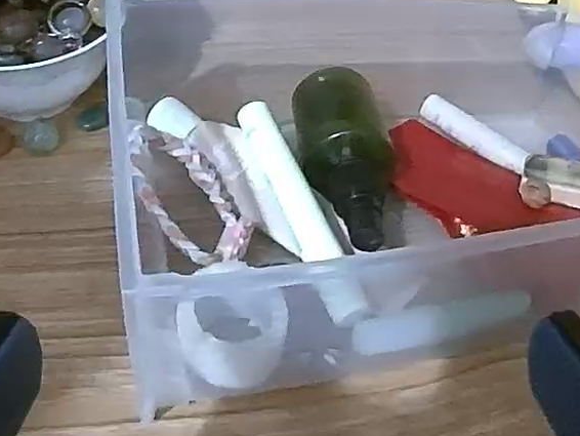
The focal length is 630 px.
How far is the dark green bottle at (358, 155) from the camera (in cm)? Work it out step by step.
Physical size ≈ 4.0 cm
Edge pixels: (306, 175), (390, 144)
Apparent size = √((390 - 306)² + (175 - 144)²) = 90 px
Distance = focal length · physical size / apparent size = 630 · 4.0 / 90 = 28.0 cm
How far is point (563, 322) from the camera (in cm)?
10.3
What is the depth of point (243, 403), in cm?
21.0
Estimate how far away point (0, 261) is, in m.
0.242
